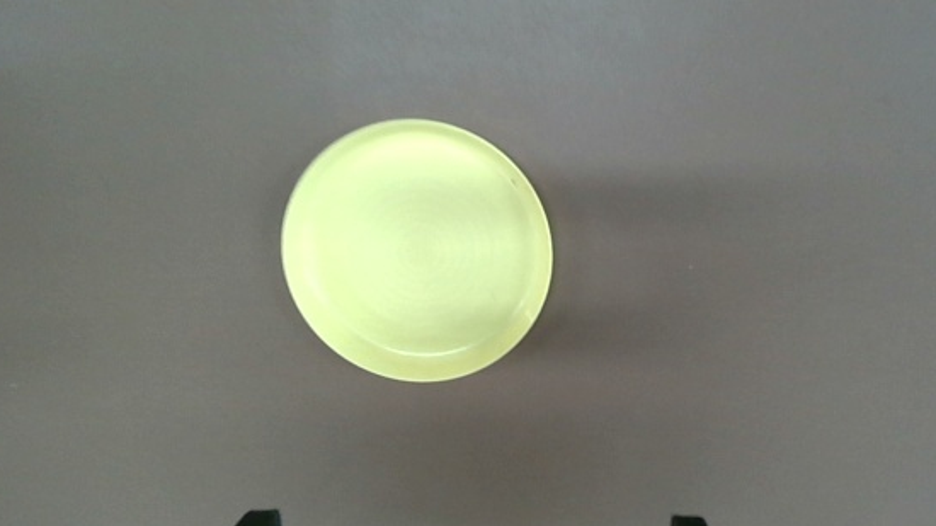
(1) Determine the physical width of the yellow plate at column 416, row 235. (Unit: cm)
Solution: 18.7 cm
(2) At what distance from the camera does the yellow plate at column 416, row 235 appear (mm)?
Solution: 462 mm
